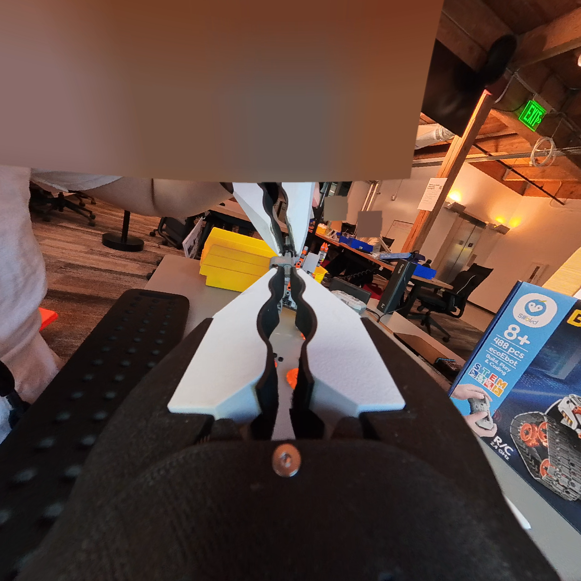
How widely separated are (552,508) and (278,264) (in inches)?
16.49

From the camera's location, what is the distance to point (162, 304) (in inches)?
14.91

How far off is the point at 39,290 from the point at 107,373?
111 millimetres

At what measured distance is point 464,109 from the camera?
2904 mm

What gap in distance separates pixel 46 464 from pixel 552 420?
0.485 metres

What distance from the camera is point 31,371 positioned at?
9.06 inches

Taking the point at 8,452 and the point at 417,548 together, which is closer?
the point at 417,548

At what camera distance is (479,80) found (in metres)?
2.803

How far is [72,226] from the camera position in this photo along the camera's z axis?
266.4cm

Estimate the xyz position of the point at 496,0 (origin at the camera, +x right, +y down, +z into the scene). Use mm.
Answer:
(2089, -2945, 2473)

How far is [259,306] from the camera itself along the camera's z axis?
101mm

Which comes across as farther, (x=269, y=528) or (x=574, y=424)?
(x=574, y=424)

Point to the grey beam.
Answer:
(287, 289)

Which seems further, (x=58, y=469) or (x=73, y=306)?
(x=73, y=306)

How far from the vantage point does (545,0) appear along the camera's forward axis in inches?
92.16

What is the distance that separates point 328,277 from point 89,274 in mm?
2934

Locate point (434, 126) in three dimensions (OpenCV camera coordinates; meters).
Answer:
(2.319, -2.646, 3.928)

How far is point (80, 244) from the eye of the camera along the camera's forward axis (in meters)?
2.306
